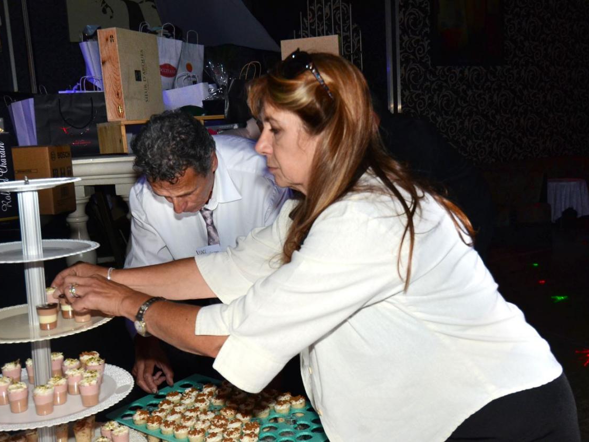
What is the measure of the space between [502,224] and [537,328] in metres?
4.01

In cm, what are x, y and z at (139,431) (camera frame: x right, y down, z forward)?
(-44, 60, 183)

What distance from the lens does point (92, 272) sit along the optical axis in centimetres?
151

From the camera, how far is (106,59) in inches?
107

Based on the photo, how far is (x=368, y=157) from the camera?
3.86ft

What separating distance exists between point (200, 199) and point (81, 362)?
1.98ft

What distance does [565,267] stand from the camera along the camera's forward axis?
5879 millimetres

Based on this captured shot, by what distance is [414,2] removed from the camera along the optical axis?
739 cm

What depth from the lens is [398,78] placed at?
721 centimetres

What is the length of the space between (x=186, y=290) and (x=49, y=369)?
1.22 ft

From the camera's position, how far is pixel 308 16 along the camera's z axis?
699 cm

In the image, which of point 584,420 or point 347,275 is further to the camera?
point 584,420

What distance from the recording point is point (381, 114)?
2.22m

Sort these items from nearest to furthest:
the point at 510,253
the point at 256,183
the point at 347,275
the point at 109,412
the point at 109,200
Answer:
the point at 347,275
the point at 109,412
the point at 256,183
the point at 109,200
the point at 510,253

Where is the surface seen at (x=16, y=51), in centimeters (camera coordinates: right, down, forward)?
(-195, -119, 452)

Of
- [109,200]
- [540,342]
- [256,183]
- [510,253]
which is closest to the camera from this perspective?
[540,342]

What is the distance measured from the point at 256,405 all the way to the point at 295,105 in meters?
1.13

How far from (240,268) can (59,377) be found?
0.49 meters

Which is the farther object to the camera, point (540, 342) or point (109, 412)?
point (109, 412)

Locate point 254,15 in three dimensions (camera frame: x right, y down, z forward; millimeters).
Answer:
(-388, -2020, 6333)

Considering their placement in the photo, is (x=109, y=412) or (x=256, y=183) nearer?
(x=109, y=412)

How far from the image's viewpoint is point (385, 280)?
1.08m

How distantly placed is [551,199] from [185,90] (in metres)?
5.88
